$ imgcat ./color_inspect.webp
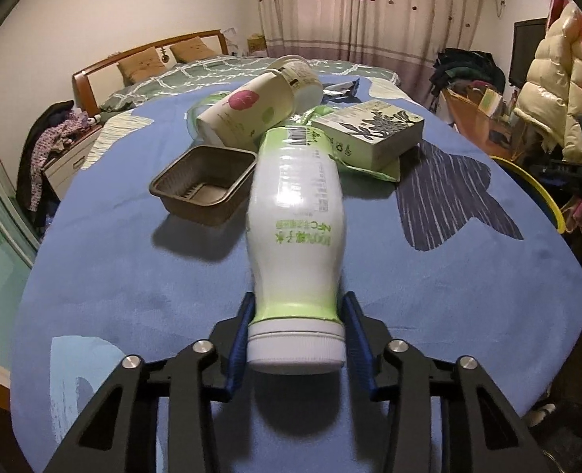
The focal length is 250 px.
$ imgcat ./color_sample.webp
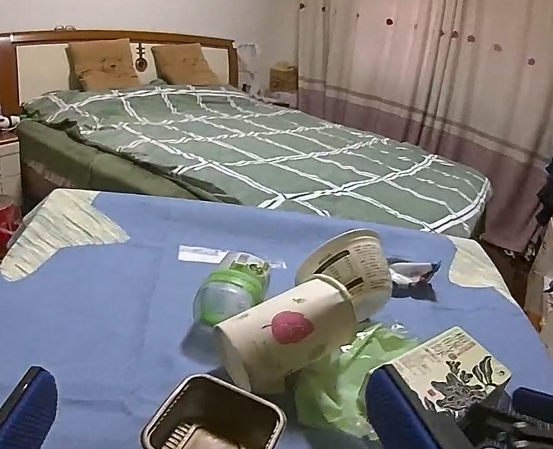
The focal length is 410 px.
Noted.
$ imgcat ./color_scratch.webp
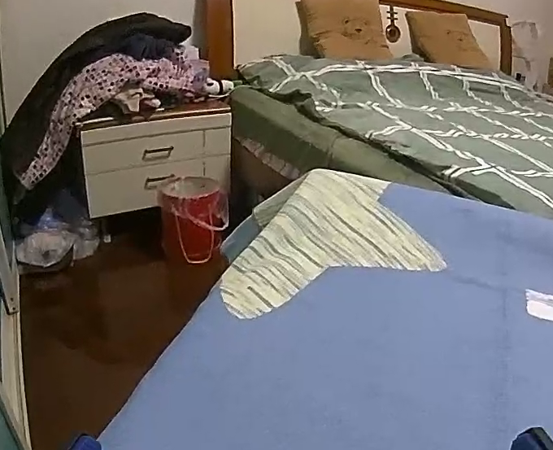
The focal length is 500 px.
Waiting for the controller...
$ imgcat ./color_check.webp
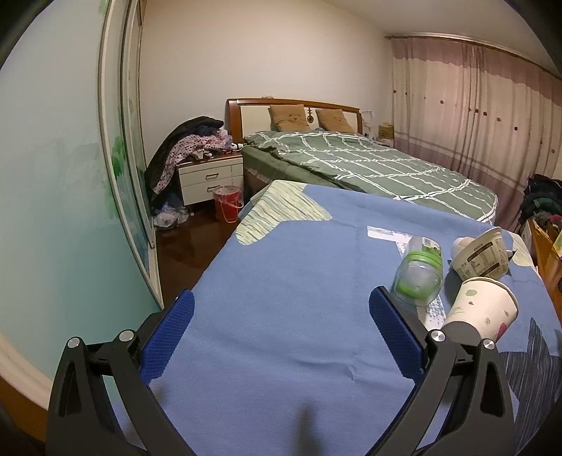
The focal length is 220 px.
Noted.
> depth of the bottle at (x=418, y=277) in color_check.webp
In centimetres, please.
17.5 centimeters
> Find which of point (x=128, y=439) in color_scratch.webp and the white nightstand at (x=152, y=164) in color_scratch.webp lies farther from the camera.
The white nightstand at (x=152, y=164) in color_scratch.webp
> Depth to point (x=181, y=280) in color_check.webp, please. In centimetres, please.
124.6 centimeters
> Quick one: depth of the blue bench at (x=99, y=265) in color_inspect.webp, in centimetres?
14.7 centimeters
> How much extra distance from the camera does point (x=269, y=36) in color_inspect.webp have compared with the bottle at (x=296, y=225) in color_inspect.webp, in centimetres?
246.3 centimeters
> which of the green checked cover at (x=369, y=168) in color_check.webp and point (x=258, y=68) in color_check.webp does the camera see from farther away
Point (x=258, y=68) in color_check.webp
